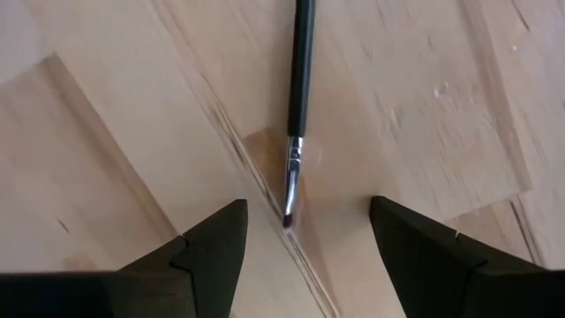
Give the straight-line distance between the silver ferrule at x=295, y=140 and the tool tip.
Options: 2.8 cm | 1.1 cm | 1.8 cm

2.8 cm

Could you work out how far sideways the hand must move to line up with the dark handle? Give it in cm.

0.6 cm left

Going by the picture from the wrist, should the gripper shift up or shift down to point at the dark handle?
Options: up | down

up

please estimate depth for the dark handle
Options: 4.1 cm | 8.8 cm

8.8 cm

